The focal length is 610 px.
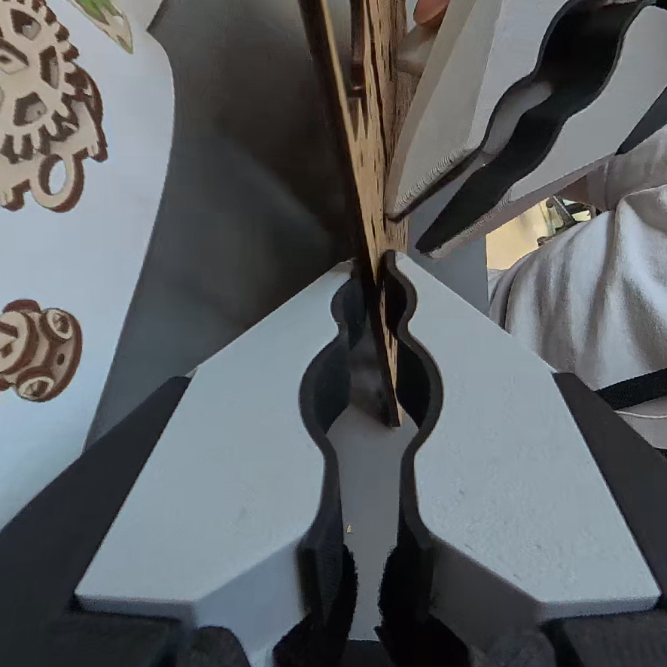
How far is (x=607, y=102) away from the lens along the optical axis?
0.16 metres

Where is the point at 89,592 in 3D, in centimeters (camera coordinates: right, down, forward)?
(-2.6, 2.7, 6.9)

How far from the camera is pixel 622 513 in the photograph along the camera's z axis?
0.07 meters

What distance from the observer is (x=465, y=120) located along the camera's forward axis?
141mm

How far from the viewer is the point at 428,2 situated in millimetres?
166

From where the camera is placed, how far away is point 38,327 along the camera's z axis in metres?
0.10

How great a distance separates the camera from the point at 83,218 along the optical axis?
0.340 feet

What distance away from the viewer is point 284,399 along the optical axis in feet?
0.30

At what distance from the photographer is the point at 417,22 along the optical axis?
17.3cm

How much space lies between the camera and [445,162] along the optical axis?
0.471 feet
